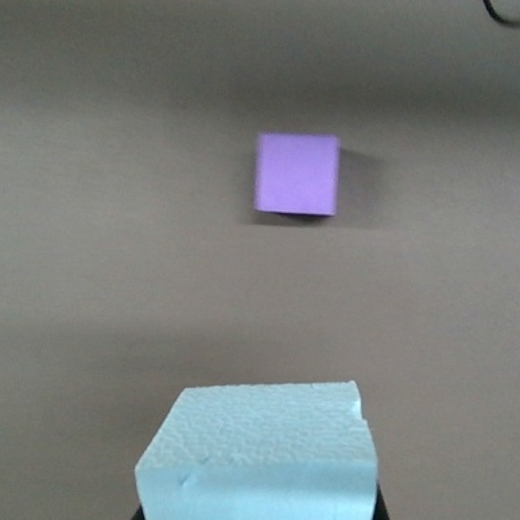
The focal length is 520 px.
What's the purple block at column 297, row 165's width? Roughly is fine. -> 6 cm
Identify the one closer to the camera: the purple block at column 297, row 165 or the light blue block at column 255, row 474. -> The light blue block
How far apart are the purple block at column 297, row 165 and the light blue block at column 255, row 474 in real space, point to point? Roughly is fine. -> 32 cm
